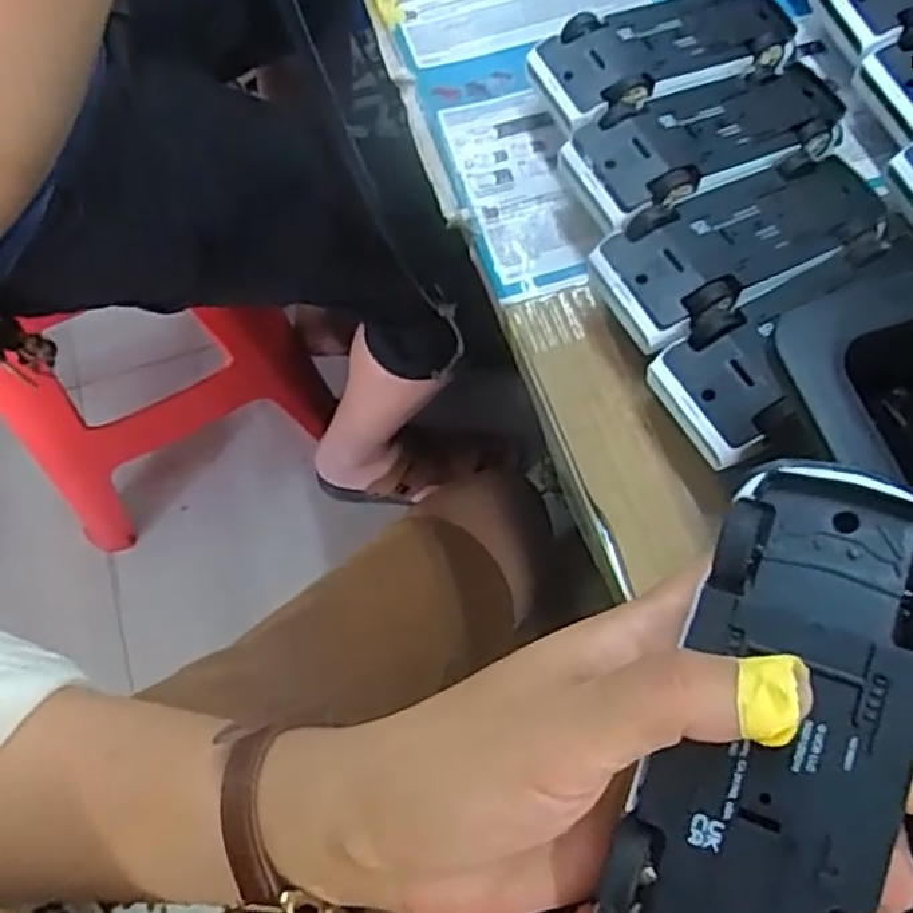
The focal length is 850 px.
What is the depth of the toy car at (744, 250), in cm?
36.9
